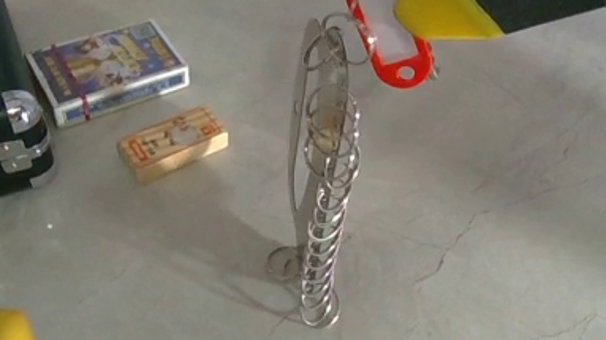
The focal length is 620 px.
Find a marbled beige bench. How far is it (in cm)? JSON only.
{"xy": [605, 203], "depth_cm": 40.5}
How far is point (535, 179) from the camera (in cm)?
41.1
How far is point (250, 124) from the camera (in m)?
0.411
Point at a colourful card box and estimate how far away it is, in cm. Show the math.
Location: (106, 68)
Opposite edges: (45, 91), (172, 48)
Size in pixels = sqrt((172 - 45)^2 + (91 - 48)^2) = 134 px
Actual size ≈ 8.5 cm
Distance = focal length * actual size / size in pixels = 620 * 8.5 / 134 = 39.3 cm
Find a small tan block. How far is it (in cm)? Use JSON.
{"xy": [170, 144], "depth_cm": 37.1}
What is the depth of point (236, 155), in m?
0.391
